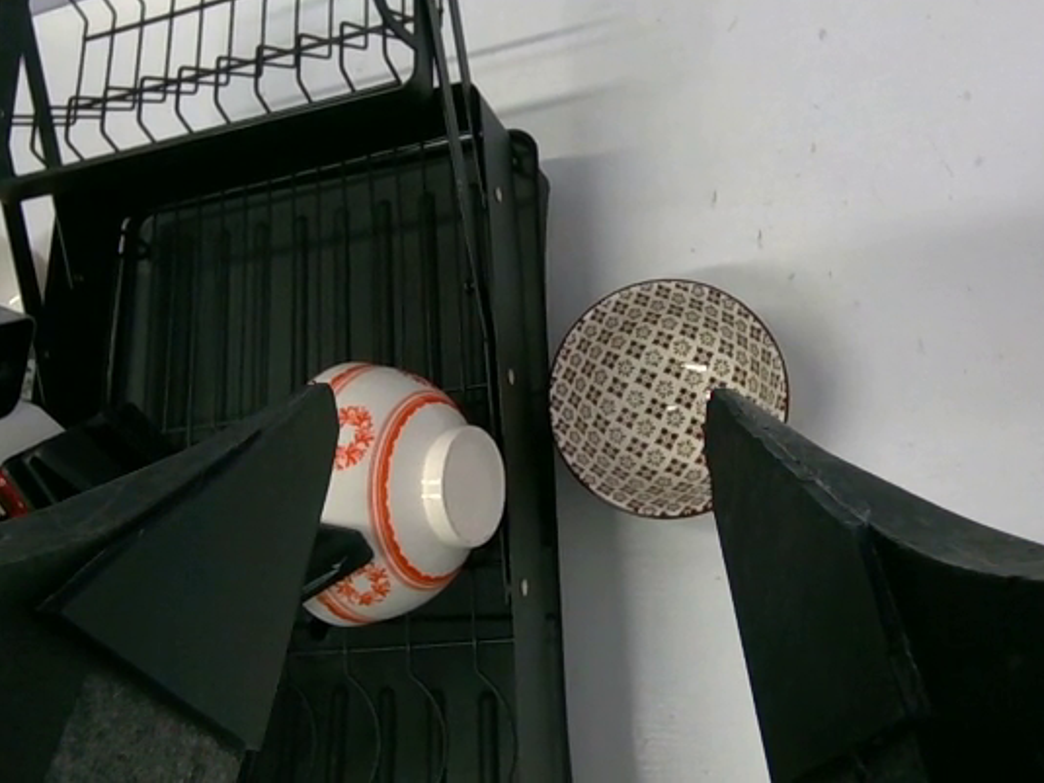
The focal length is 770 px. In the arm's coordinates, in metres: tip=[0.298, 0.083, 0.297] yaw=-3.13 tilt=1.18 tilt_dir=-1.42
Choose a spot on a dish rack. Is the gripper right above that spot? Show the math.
Dish rack: at (278, 172)
Going straight down, the gripper lands at: (706, 486)
Offset right in the image: about -0.240 m
Offset up in the image: about 0.188 m
Image right, in the arm's axes = (cos(yaw), sin(yaw)) = (cos(-3.13), sin(-3.13)) = (-1.000, -0.012)
Image up, in the arm's axes = (-sin(yaw), cos(yaw)) = (0.012, -1.000)
Move = offset right * image right + offset up * image up = -0.240 * (-1.000, -0.012) + 0.188 * (0.012, -1.000) = (0.242, -0.185) m
New position = tip + move = (0.298, 0.083) + (0.242, -0.185) = (0.540, -0.102) m
Distance to move = sqrt(0.242^2 + (-0.185)^2) = 0.305 m
Lined up (within 0.02 m)? 0.305 >= 0.02, so no
